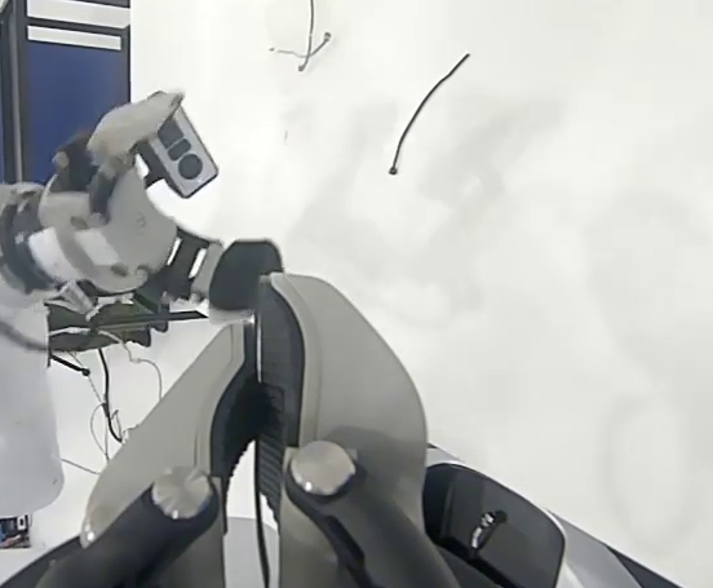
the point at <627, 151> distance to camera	32.6 centimeters
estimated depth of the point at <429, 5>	42.3 centimeters
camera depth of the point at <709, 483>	29.9 centimeters
